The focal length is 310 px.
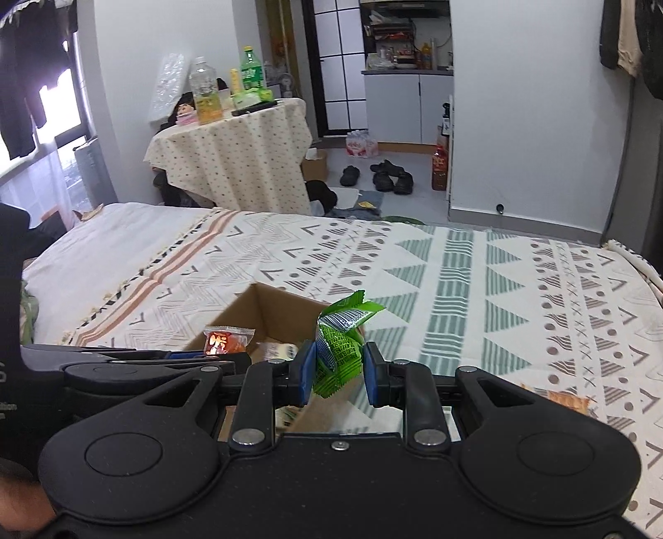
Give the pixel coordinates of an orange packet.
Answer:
(568,401)

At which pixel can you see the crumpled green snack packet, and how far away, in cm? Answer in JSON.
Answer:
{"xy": [342, 338], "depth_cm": 13.9}

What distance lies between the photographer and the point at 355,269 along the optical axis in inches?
22.36

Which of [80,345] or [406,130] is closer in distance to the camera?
[80,345]

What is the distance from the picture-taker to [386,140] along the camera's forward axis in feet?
8.680

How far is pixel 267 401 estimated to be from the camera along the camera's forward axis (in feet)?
0.232

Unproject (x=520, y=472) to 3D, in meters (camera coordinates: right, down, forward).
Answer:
(0.033, 0.036, 0.040)

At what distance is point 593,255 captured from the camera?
49.0 centimetres

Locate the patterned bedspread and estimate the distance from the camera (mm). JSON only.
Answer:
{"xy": [477, 290], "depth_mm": 477}

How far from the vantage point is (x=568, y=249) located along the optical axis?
1.699 feet

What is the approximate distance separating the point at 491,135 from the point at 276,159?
3.459ft

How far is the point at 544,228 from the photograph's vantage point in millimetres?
1378

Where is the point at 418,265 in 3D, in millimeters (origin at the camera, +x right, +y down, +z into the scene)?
(143, -13, 555)

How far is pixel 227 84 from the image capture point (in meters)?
1.452

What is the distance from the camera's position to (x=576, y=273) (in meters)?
0.461

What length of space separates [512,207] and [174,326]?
1.607m

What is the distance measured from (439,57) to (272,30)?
5.873ft

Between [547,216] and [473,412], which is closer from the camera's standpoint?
[473,412]

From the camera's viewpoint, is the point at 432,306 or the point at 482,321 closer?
the point at 482,321

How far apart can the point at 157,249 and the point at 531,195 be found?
5.413 feet
